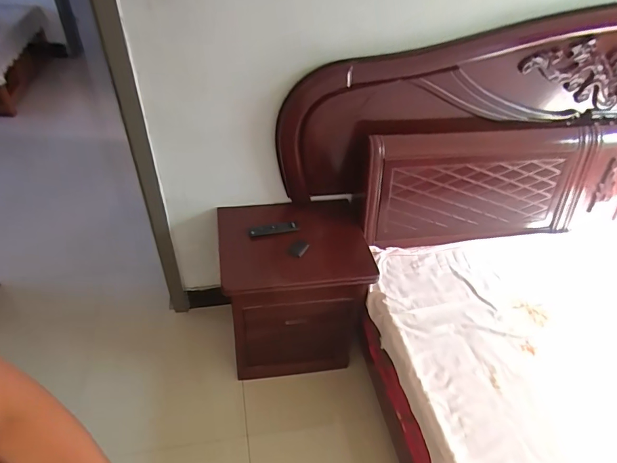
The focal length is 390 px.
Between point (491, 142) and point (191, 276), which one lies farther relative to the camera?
point (191, 276)

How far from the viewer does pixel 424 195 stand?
1.39m

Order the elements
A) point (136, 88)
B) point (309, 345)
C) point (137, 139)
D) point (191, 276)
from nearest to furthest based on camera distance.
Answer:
point (136, 88), point (137, 139), point (309, 345), point (191, 276)

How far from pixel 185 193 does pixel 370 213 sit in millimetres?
625

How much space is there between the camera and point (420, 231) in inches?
56.82

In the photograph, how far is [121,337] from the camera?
156.4cm

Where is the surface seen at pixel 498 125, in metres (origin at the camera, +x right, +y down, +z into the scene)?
(0.634, -0.346, 1.404)

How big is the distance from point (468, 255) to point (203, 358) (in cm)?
108.4

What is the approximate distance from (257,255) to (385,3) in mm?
847

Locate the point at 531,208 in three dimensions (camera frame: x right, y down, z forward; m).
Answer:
(0.811, -0.075, 1.507)

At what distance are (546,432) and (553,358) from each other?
25.6 cm

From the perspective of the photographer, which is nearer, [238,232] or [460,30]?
[238,232]

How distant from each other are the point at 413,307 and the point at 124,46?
1079mm

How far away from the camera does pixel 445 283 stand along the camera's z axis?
4.414ft

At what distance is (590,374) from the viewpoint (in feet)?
3.67

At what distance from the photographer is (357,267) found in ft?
3.95

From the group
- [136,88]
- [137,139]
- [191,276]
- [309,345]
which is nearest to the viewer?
[136,88]

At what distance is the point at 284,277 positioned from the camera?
1.16m

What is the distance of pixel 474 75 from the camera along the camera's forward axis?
130.0cm

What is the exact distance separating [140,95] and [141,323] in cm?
98.0

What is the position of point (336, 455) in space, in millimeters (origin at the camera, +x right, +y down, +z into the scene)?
(99, 793, 1326)

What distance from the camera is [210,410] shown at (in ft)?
4.40
